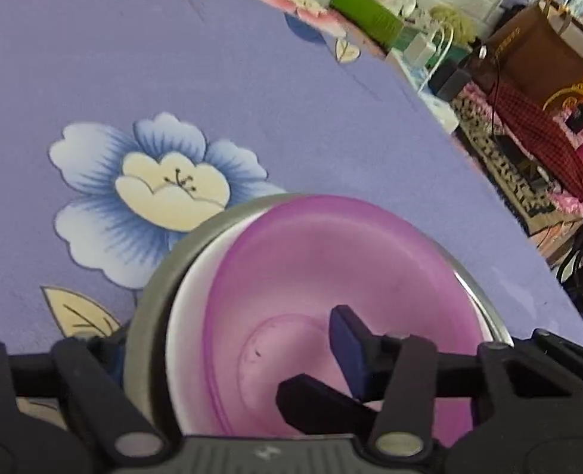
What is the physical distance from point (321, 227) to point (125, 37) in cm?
25.3

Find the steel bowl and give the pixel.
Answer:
(154,318)

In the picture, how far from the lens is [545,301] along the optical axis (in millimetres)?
330

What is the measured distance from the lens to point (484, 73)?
3.180 feet

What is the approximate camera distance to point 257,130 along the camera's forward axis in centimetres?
30.1

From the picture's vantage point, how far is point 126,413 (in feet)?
0.222

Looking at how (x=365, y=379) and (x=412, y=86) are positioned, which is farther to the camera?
(x=412, y=86)

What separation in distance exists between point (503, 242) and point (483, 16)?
1125mm

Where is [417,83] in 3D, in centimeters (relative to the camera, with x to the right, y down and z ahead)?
(20.9, -24.9, 68.2)

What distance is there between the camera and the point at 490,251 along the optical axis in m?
0.336

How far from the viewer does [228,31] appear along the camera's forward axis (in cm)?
38.0

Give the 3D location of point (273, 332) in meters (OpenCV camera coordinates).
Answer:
(-0.007, 0.036, 0.166)

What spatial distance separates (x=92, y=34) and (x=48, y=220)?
0.185 meters

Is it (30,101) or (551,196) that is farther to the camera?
(551,196)

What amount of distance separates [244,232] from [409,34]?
30.38 inches

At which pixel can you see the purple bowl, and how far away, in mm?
[318,265], 168 mm

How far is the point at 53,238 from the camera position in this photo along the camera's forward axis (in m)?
0.182

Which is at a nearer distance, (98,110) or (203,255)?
(203,255)

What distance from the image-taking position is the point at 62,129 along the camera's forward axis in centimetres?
22.2
